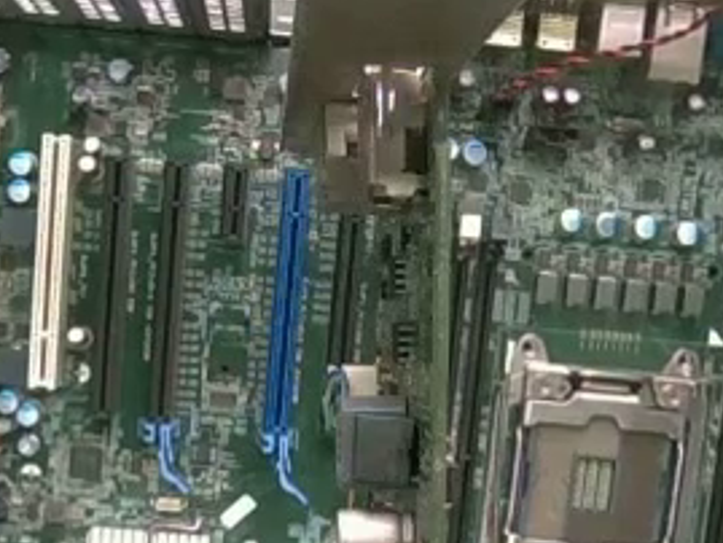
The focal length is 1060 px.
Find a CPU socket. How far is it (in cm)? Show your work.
Pixel: (595, 447)
Edges: (486, 472), (692, 492)
Span in pixels = √((692 - 486)² + (492 - 472)²) = 207 px
Real span ≈ 7.6 cm
Depth = focal length × real span / span in pixels = 1060 × 7.6 / 207 = 38.9 cm
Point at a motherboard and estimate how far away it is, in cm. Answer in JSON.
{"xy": [208, 350], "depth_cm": 37.4}
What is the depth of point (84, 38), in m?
0.360
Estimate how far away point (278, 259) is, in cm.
37.0
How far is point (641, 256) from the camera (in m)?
0.372
